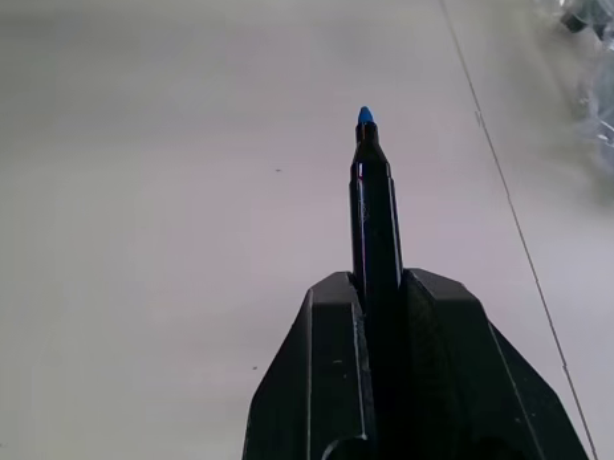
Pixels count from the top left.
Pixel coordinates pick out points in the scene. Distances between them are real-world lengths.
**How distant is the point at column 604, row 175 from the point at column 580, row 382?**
Estimated: 0.166 m.

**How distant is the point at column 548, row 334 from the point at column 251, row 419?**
Estimated: 0.259 m.

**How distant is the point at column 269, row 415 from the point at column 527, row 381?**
Estimated: 0.032 m.

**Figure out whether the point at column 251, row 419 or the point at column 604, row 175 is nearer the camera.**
Going with the point at column 251, row 419.

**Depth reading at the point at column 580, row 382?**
0.268 m from the camera.

